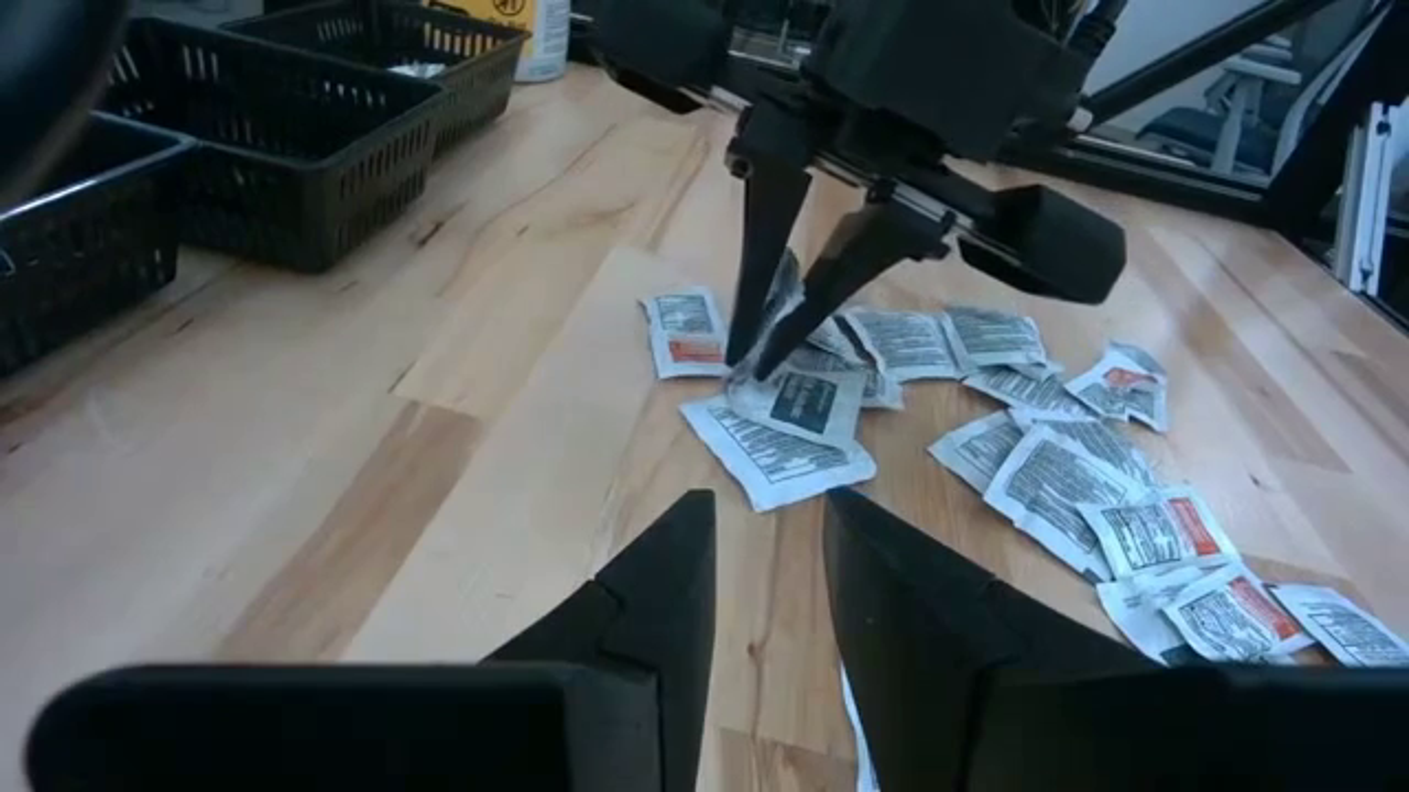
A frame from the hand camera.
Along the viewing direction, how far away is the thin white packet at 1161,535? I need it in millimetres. around 245 millimetres
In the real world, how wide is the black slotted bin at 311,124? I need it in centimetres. around 14.2 centimetres
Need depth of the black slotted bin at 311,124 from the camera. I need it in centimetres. around 34.2 centimetres
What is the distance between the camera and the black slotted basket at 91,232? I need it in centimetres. around 21.2 centimetres
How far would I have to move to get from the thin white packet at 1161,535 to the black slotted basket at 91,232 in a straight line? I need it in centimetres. around 35.7 centimetres
